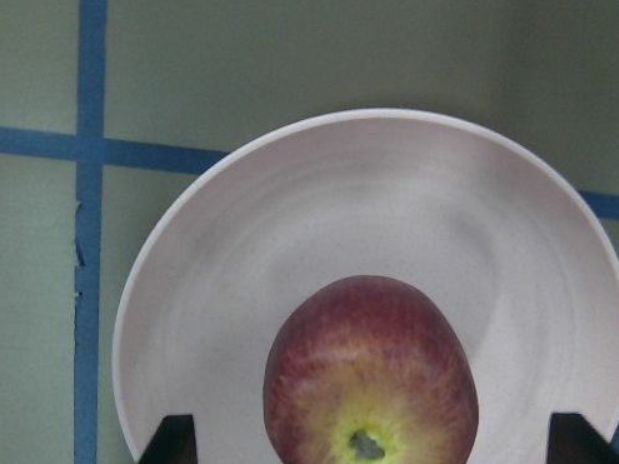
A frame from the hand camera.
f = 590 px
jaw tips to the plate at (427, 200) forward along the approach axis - 7.6 cm
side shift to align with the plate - right 2.4 cm
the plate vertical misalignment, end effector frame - up 5.8 cm
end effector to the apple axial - 1.5 cm
